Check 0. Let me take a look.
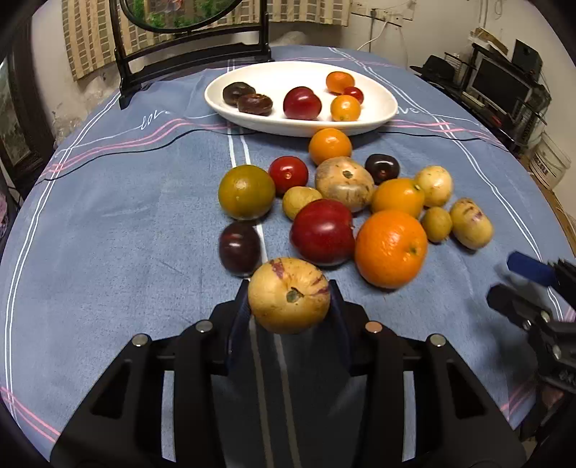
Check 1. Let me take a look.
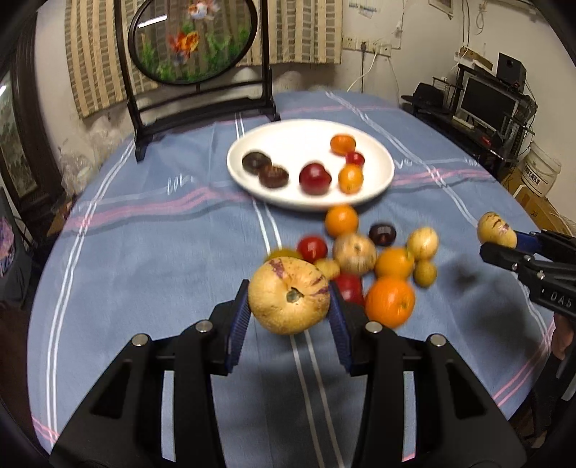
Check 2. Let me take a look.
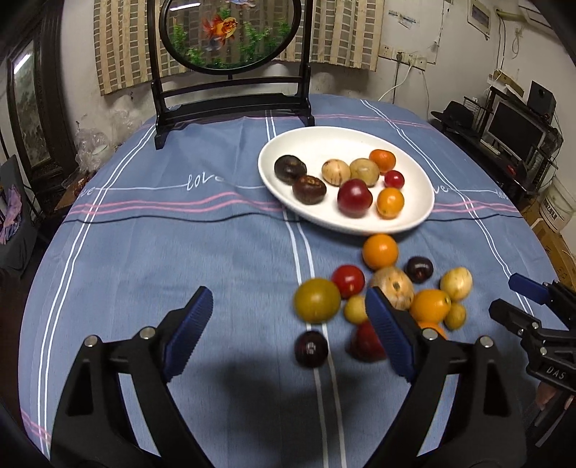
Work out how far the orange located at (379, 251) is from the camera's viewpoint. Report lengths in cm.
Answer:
19.8 cm
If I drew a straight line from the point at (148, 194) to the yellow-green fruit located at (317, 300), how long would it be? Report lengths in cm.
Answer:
27.8 cm
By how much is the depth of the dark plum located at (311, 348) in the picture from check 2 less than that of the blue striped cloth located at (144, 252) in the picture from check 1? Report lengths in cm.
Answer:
8.8 cm
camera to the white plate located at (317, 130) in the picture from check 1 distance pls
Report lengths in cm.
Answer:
40.3 cm
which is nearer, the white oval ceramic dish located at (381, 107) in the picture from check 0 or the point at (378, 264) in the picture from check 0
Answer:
the point at (378, 264) in the picture from check 0
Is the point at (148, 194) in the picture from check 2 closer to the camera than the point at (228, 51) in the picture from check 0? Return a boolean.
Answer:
true
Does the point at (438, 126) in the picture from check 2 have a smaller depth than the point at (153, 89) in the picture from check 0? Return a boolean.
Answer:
false
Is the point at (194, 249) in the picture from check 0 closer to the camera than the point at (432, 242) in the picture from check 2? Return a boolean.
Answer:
true
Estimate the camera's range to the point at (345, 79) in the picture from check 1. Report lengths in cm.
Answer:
104.1 cm
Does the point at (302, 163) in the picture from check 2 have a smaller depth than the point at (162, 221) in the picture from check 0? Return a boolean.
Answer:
false
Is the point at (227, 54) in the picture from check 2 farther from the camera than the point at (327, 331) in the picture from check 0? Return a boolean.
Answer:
true
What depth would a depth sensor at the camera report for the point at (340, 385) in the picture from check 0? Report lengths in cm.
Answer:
9.6 cm
